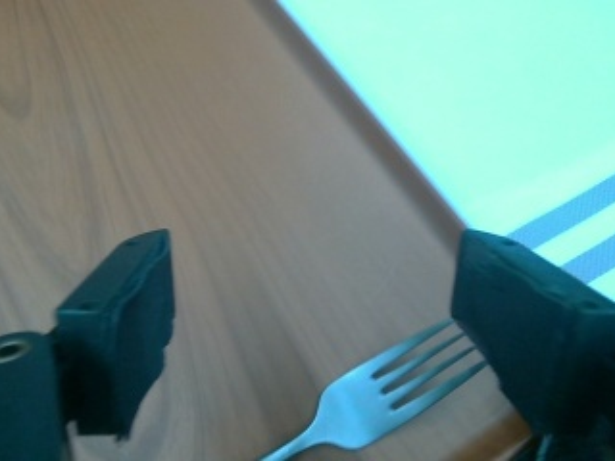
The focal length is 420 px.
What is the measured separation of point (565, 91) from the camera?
0.789ft

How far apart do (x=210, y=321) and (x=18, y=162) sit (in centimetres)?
12.3

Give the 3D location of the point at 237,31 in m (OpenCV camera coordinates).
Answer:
(-0.041, -0.116, 0.240)

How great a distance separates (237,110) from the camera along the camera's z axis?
0.697ft

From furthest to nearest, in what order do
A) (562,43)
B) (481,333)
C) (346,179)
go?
(562,43) → (346,179) → (481,333)

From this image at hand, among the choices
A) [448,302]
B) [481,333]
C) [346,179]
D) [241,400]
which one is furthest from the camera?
[346,179]

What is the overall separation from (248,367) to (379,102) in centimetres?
15.2

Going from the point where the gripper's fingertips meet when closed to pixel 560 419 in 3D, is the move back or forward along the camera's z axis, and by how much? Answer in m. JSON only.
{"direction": "back", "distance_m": 0.040}

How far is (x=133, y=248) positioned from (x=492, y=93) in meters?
0.22

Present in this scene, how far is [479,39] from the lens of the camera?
0.26 m

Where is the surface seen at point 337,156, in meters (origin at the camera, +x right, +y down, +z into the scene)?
(0.014, -0.036, 0.204)

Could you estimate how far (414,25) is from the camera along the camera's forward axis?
0.26m

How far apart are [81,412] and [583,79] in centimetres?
28.7

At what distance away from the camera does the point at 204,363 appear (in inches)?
6.07

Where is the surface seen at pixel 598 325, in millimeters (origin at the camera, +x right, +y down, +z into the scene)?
(44, 15, 67)

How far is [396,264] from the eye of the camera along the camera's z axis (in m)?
0.18

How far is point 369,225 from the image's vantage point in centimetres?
18.8

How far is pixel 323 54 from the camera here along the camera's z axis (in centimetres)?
23.9

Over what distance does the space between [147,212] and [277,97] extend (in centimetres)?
9.1

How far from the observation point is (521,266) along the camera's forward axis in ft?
0.26

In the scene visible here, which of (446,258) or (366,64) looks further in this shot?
(366,64)

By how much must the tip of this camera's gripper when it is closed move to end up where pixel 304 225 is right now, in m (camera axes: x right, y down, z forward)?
(-0.002, -0.009, 0.073)

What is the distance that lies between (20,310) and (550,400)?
17.5cm

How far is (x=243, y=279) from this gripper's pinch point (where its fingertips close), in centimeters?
6.6

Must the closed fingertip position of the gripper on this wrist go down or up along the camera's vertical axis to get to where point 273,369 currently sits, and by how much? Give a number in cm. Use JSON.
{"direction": "down", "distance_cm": 4.6}

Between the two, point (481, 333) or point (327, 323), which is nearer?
point (481, 333)

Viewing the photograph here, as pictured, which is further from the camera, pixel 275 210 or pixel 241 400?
pixel 275 210
